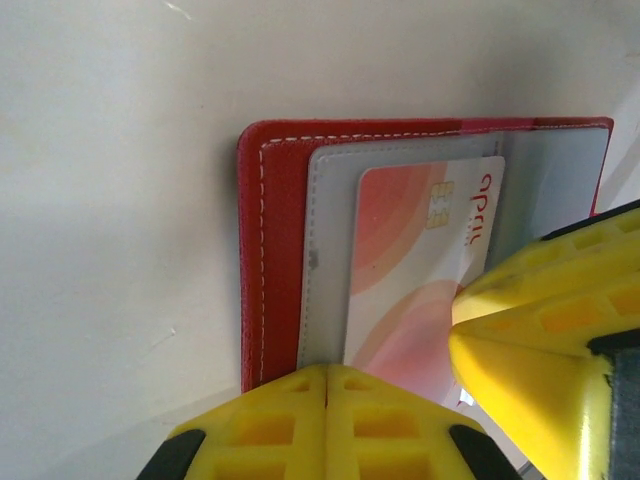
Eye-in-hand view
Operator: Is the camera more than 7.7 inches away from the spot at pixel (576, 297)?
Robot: no
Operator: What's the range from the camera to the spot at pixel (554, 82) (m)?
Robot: roughly 0.127 metres
